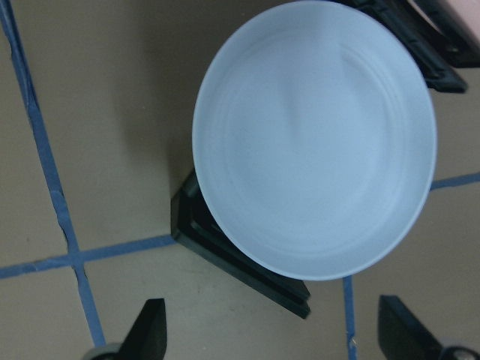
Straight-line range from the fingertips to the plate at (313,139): 6.2 inches.
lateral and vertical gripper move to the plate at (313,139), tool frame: Right by 1.8 inches, up by 3.0 inches.
